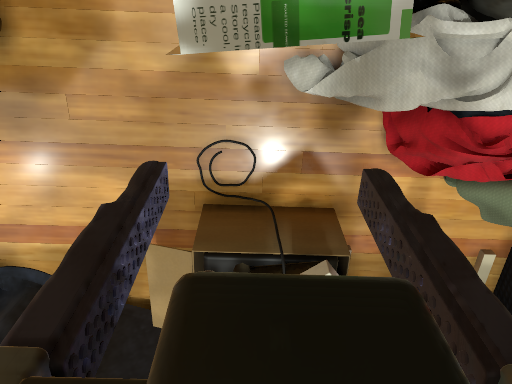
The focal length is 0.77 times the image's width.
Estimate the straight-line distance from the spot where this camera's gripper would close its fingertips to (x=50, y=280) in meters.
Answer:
0.094

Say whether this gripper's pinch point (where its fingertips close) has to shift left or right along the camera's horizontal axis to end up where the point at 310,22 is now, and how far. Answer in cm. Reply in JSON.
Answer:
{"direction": "right", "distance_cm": 4.9}

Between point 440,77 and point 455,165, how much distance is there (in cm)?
20.0

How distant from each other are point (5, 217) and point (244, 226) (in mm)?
622

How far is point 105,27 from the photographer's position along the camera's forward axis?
806mm

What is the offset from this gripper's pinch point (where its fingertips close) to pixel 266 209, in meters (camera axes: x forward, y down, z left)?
(0.809, 0.047, -0.022)

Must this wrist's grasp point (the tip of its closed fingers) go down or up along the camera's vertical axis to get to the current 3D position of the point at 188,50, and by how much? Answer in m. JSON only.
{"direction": "up", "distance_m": 0.138}

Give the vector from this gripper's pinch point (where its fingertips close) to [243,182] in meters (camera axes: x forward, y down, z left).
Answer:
(0.791, -0.019, 0.034)

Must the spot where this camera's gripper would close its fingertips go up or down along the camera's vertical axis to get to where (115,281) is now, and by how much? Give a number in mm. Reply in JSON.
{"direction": "down", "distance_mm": 27}

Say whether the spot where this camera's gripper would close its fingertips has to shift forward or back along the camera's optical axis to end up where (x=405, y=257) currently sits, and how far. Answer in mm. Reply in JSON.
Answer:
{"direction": "back", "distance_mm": 51}

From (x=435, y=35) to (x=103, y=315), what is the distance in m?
0.770

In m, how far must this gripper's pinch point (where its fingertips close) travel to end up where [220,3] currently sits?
0.274

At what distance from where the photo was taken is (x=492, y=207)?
2.777 feet

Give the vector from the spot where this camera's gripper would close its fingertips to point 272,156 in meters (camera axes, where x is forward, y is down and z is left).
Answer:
(0.766, -0.080, -0.035)

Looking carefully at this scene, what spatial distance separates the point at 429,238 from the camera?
0.117m

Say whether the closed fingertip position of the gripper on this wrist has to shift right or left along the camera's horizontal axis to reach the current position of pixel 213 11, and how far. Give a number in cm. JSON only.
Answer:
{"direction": "left", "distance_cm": 4.4}

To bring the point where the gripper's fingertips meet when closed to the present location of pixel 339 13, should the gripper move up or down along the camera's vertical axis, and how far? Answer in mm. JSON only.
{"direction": "up", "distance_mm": 168}

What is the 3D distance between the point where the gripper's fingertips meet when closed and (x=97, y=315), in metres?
0.093

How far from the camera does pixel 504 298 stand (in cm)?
107.1

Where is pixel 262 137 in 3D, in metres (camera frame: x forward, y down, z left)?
(0.913, -0.126, -0.015)
